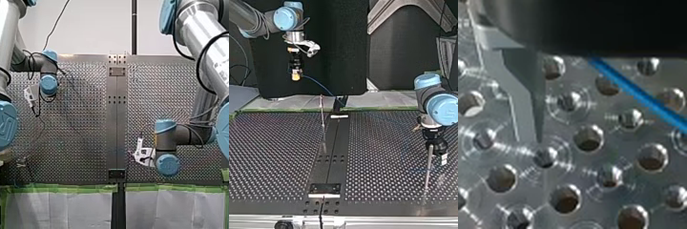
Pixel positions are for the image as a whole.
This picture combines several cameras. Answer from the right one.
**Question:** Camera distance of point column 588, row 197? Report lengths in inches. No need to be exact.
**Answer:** Around 7 in.

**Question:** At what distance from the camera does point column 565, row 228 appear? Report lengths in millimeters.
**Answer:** It's roughly 164 mm from the lens.

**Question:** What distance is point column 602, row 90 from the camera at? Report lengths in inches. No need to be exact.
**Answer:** Close to 7 in.

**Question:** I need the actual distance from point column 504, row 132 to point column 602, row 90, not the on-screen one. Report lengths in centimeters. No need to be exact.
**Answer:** Close to 3 cm.

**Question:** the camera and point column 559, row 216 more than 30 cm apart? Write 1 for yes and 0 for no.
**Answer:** 0

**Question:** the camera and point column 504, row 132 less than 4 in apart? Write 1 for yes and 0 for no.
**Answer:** 0

